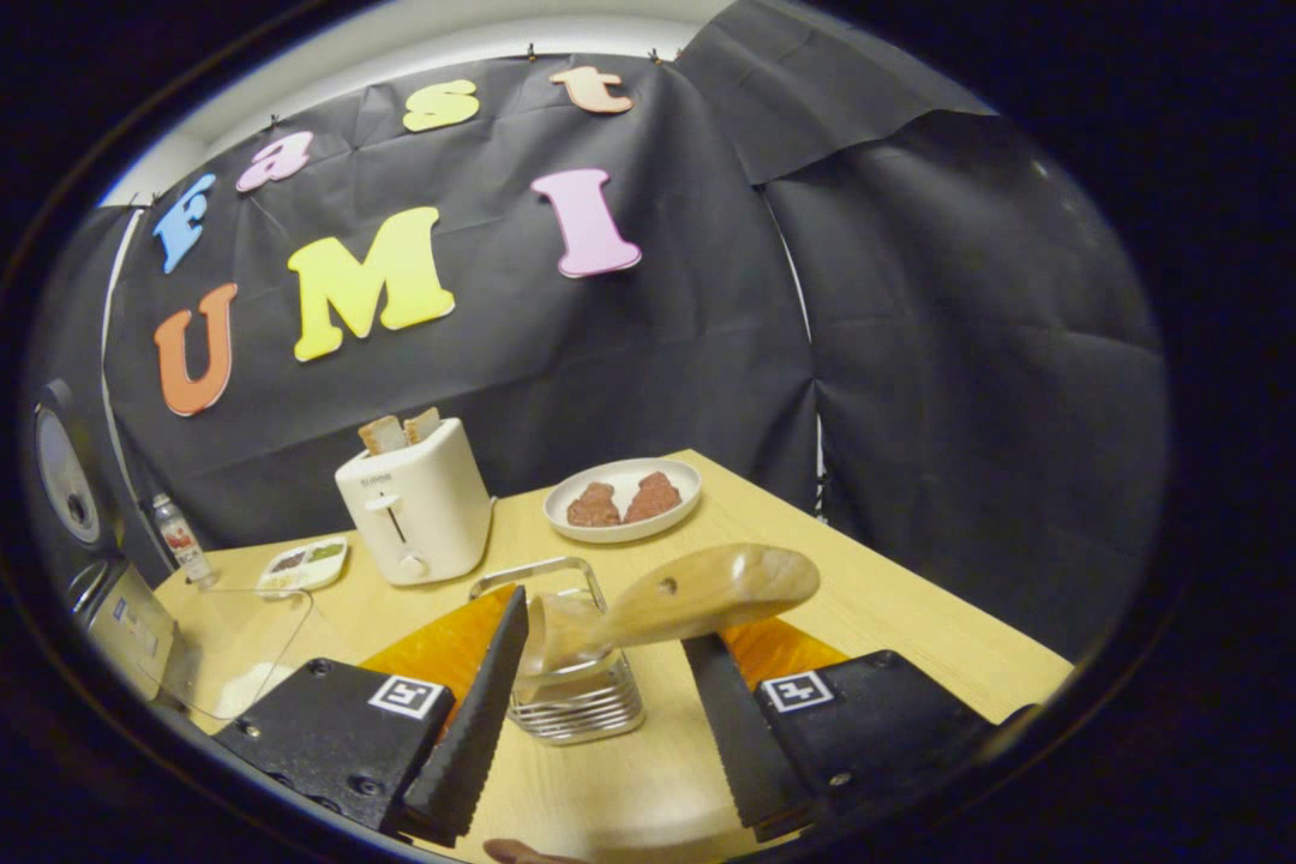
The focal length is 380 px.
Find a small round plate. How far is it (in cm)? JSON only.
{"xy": [627, 472], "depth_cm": 54.1}
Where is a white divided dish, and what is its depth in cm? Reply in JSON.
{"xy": [306, 574], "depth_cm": 38.4}
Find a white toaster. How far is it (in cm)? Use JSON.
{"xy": [413, 487], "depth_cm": 33.8}
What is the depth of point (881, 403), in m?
0.620
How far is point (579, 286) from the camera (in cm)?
67.3
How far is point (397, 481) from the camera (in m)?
0.331
